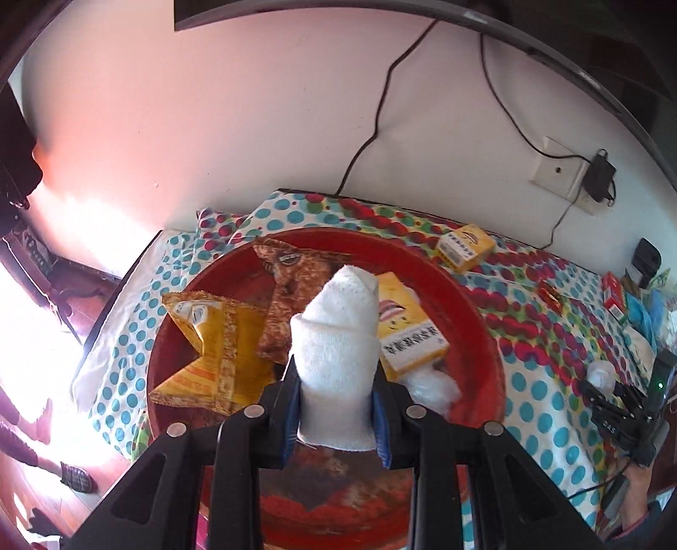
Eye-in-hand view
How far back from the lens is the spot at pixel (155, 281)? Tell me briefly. Around 469 mm.
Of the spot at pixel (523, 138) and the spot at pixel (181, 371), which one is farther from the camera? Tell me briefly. The spot at pixel (523, 138) is deeper.
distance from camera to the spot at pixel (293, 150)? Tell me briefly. 370 mm.
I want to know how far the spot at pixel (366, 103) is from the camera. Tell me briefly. Roughly 290 mm.
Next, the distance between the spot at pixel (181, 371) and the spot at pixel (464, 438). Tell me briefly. They're about 177 mm apart.
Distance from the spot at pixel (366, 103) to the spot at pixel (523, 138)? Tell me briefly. The distance is about 239 mm.
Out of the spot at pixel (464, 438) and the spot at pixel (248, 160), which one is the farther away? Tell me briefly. The spot at pixel (248, 160) is the more distant one.
